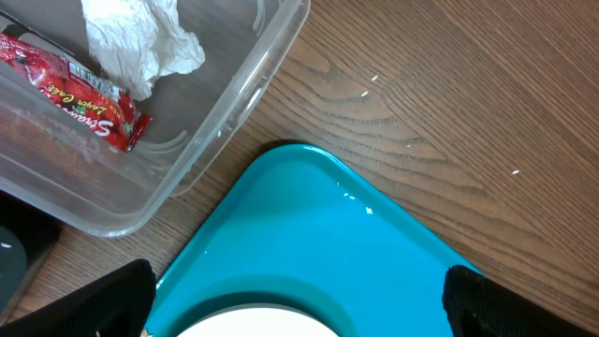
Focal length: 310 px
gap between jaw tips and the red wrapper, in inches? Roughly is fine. 7
